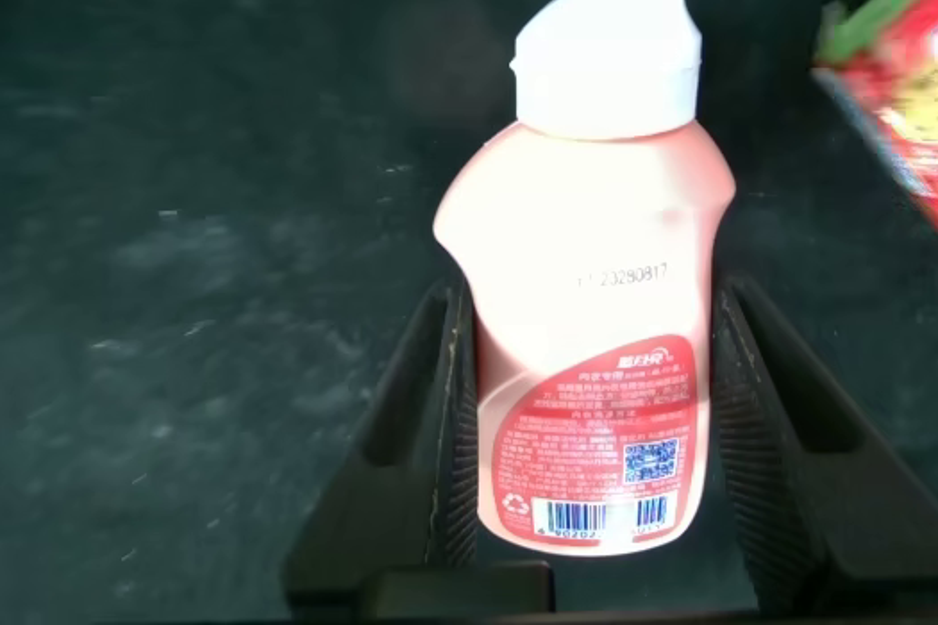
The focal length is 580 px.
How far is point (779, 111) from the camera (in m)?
0.132
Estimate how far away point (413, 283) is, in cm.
14.6
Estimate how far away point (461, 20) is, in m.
0.120
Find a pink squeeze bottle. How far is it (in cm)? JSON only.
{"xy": [586, 202], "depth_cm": 9.3}
